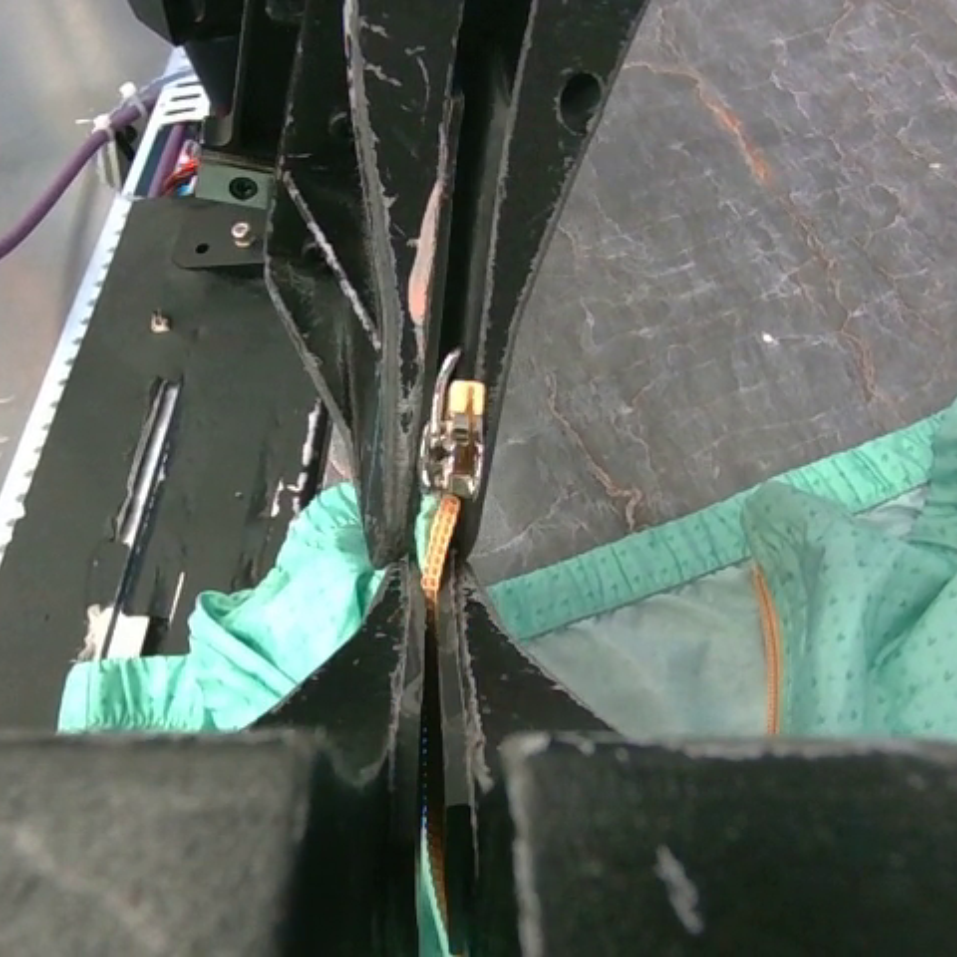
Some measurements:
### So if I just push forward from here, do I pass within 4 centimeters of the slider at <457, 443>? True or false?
true

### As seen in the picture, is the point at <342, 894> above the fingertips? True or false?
False.

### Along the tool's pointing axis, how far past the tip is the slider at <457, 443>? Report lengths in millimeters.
The slider at <457, 443>: 6 millimeters.

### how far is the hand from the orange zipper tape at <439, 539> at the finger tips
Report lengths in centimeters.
1.7 centimeters.

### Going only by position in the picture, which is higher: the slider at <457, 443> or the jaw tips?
In the picture, the slider at <457, 443> appears higher than the jaw tips.

